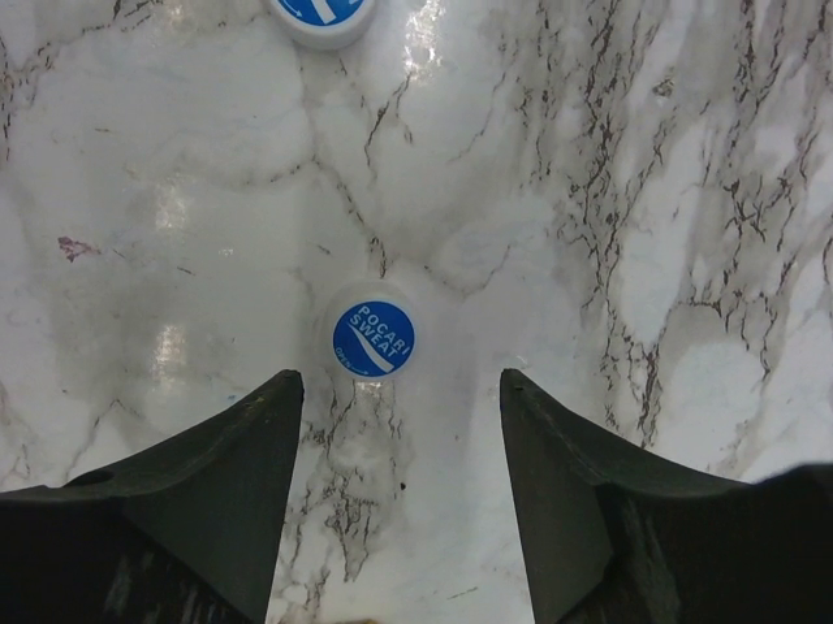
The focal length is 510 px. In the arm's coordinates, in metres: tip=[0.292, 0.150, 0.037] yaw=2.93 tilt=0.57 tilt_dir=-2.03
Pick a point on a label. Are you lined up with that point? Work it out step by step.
Label: at (374, 337)
Spot straight below the gripper: (395, 369)
Error right in the image ≈ -0.006 m
Error up in the image ≈ 0.011 m
Image right, in the arm's axes = (cos(yaw), sin(yaw)) = (cos(2.93), sin(2.93)) = (-0.978, 0.210)
Image up, in the arm's axes = (-sin(yaw), cos(yaw)) = (-0.210, -0.978)
Move = error right × image right + error up × image up = -0.006 × (-0.978, 0.210) + 0.011 × (-0.210, -0.978) = (0.004, -0.012) m
New position = tip + move = (0.292, 0.150) + (0.004, -0.012) = (0.296, 0.138) m
Length of the move = √(0.004² + (-0.012)²) = 0.013 m
Lined up (within 0.02 m)? 0.013 < 0.02, so yes
